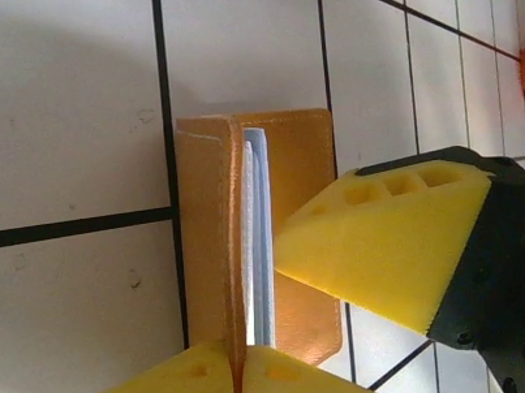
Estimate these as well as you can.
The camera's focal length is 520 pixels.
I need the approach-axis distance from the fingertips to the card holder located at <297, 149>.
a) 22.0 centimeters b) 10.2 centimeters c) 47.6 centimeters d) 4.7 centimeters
b) 10.2 centimeters
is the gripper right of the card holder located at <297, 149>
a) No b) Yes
a) No
